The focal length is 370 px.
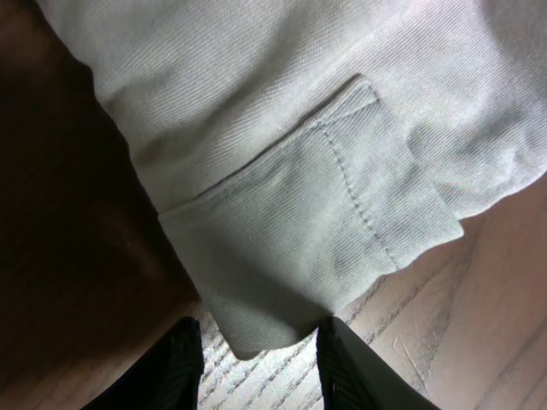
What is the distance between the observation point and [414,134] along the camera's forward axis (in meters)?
0.09

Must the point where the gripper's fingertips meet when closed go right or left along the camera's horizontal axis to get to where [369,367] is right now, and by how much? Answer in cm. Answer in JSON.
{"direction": "right", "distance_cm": 2.1}

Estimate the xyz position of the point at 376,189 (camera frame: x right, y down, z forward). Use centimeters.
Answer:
(2.3, -0.3, 8.2)

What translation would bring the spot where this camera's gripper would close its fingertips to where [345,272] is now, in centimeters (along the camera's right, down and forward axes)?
(2.1, -1.8, -0.9)

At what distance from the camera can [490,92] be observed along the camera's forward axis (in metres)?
0.09

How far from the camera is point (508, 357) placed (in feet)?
0.55

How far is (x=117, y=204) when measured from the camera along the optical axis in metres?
0.10

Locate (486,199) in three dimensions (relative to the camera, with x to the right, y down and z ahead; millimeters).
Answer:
(53, -1, 94)

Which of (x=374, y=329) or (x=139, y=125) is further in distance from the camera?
(x=374, y=329)

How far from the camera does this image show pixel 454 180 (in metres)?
0.09

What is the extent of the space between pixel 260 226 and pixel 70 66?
0.07 meters

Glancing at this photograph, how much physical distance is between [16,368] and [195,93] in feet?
0.30

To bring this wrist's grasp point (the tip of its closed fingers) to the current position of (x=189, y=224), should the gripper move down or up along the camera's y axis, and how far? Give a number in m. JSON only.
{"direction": "up", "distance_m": 0.029}

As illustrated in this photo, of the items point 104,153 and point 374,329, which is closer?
point 104,153

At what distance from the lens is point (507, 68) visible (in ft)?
0.28

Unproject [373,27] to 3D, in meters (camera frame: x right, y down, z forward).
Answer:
(0.020, -0.035, 0.073)

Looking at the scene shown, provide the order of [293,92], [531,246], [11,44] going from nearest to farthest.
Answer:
[293,92] → [11,44] → [531,246]

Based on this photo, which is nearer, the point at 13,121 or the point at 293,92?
the point at 293,92

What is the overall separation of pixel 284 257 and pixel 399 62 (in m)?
0.05

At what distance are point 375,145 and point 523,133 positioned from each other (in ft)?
0.13

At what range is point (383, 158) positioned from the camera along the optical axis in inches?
3.18

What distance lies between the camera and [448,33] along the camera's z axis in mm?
80

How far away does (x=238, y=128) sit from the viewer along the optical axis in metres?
0.07

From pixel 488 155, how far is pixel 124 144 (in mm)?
94

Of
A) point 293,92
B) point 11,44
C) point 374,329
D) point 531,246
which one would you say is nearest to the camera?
point 293,92

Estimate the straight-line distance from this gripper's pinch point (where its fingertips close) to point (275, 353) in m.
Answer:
0.04

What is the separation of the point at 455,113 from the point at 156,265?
0.293 ft
